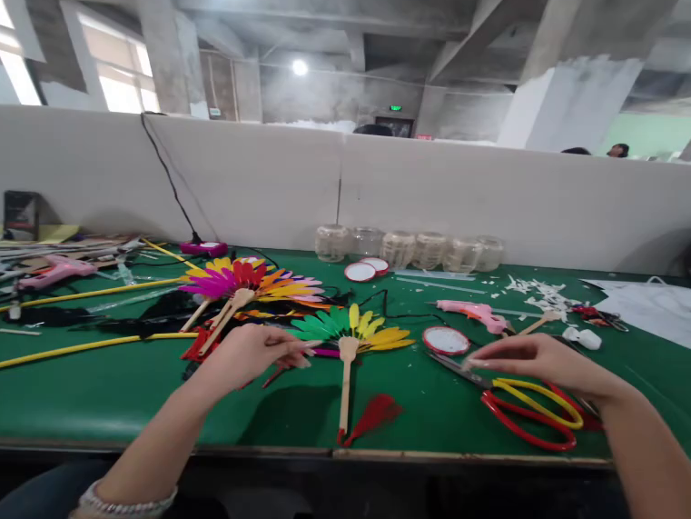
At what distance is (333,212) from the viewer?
2.430 ft

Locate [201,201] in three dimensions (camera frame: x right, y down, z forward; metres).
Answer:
(-0.367, -0.198, 0.755)

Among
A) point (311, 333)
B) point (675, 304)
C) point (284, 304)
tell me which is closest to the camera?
point (311, 333)

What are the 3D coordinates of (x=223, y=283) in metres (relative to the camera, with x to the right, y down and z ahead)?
(-0.218, 0.057, 0.536)

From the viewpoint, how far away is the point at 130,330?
1.499 ft

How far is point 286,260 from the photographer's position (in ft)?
2.521

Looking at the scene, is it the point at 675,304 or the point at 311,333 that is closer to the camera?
the point at 311,333

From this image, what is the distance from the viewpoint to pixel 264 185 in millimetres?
713

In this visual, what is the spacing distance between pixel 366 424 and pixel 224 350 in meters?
0.186

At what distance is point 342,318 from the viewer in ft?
1.617

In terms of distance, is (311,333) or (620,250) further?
(620,250)

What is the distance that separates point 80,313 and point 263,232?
41.9cm

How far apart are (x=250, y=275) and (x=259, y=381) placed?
265 millimetres

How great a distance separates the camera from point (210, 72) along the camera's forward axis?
18.674ft

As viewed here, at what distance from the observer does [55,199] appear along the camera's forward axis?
0.863 meters

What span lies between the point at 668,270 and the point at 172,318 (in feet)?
4.395

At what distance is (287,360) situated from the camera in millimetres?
345

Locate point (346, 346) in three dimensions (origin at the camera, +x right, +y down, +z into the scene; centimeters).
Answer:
(0.3, 16.7, 42.2)

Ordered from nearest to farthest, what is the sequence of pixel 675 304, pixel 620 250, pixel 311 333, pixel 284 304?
1. pixel 311 333
2. pixel 284 304
3. pixel 675 304
4. pixel 620 250

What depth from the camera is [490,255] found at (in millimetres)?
717

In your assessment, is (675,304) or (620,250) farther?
(620,250)

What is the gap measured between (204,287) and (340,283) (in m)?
0.262

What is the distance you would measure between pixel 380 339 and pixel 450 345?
4.38 inches
